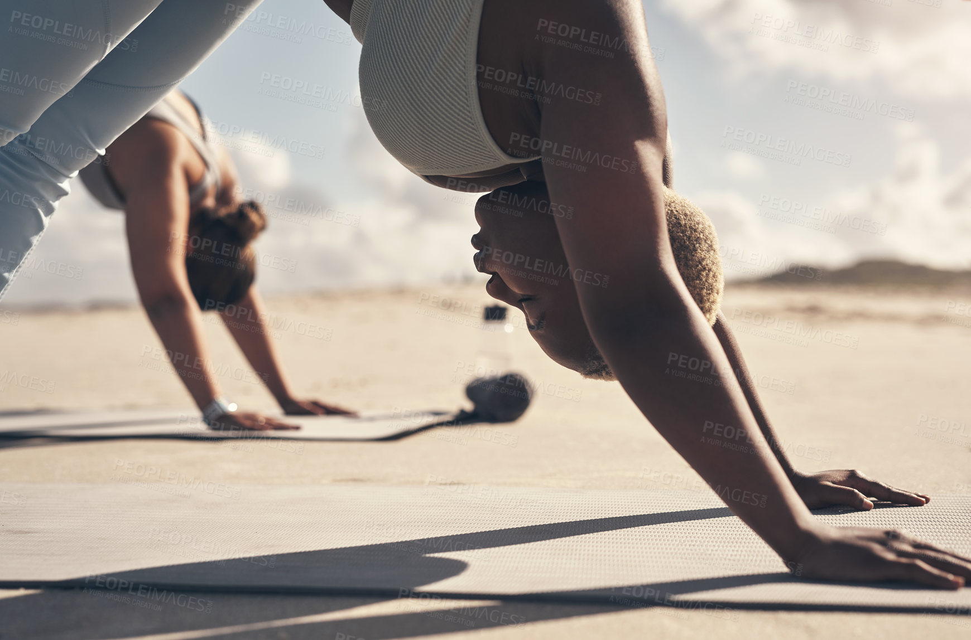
Q1. please estimate depth for the sports bra at <187, 129>
A rough figure will do.
A1. The depth of the sports bra at <187, 129> is 161 centimeters.

